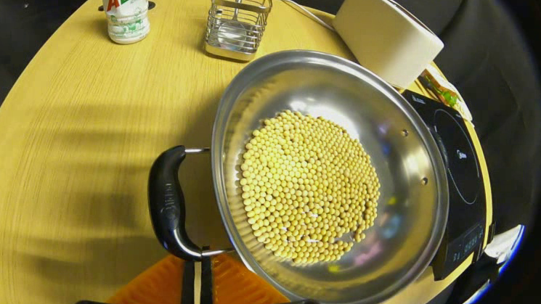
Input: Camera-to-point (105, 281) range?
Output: The image puts point (105, 281) at a depth of 5.1 inches.
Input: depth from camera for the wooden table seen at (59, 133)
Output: The wooden table seen at (59, 133) lies at roughly 6.5 inches from the camera.
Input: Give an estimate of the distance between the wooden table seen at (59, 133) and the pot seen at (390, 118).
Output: The estimated distance from the pot seen at (390, 118) to the wooden table seen at (59, 133) is 15.9 inches.
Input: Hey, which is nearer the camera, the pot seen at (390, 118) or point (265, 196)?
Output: Measured from the camera, the closer of the pot seen at (390, 118) and point (265, 196) is point (265, 196).
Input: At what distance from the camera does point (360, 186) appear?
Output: Seen from the camera, point (360, 186) lies at a depth of 10.5 inches.
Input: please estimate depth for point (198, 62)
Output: Point (198, 62) lies at roughly 11.1 inches from the camera.
